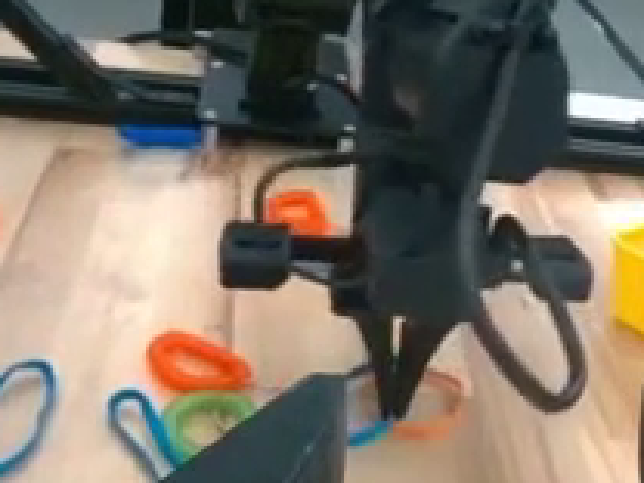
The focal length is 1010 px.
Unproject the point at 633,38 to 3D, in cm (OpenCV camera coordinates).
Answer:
(126.8, -82.3, 397.3)

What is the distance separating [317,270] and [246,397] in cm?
8.2

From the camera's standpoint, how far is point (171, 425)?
19.61 inches

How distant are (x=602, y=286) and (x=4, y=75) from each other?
0.49 meters

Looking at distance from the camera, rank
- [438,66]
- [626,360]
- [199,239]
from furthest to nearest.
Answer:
[199,239] → [626,360] → [438,66]

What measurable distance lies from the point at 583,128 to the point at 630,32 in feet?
11.29

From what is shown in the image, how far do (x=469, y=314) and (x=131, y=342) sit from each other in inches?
8.61

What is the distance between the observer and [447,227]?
1.350 ft

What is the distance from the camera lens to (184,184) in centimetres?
72.2

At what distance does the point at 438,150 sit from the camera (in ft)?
1.32

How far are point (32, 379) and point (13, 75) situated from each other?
36.2 cm

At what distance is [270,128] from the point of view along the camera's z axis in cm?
77.8

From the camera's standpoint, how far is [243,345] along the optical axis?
0.56m

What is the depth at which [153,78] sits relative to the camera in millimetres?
825

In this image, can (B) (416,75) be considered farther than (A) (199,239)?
No

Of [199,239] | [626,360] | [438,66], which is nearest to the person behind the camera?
[438,66]

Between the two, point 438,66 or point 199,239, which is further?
point 199,239

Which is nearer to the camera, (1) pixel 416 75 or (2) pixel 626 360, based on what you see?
(1) pixel 416 75

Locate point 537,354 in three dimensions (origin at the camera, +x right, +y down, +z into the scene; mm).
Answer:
(129, 67, 588)

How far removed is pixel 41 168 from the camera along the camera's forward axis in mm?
719

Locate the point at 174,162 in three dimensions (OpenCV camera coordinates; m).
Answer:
(-0.105, -0.058, 0.748)

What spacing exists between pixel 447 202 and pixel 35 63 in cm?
51.2

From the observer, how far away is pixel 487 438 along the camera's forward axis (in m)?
0.52
